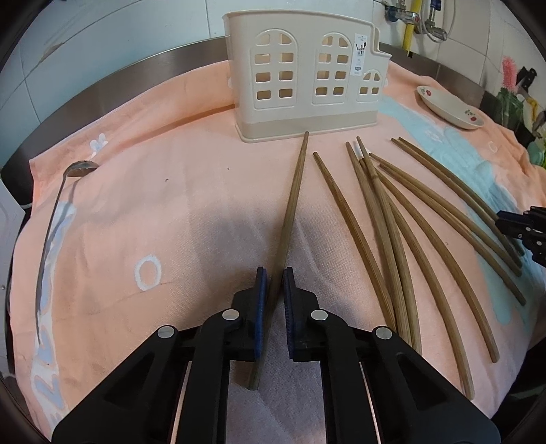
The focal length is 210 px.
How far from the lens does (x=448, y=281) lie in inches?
4.50

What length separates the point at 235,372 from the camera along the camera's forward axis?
9.2cm

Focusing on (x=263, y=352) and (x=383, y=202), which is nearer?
(x=263, y=352)

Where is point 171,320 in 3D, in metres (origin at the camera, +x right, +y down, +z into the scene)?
(-0.064, 0.062, 0.108)

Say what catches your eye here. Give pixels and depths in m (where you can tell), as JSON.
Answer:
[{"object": "fuzzy peach towel", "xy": [170, 212], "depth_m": 0.159}, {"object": "cream plastic holder", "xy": [307, 85], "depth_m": 0.177}, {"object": "metal spoon", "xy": [81, 167]}]

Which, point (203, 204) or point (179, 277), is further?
point (203, 204)

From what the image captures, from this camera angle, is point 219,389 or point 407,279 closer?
point 219,389

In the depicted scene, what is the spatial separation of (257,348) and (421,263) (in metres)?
0.131

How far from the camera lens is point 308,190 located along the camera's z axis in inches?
6.74

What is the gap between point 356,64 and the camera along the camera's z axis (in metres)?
0.166

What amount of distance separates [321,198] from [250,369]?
13.3 cm

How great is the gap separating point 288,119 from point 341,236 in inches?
5.41

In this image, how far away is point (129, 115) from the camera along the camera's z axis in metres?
0.220

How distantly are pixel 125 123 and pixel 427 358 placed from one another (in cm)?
41.1

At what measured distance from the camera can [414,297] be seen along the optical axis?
4.35 inches

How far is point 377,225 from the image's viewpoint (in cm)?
14.5

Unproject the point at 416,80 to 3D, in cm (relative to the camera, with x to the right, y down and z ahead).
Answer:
(34.2, -33.8, 33.5)

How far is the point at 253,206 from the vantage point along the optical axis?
0.161 m
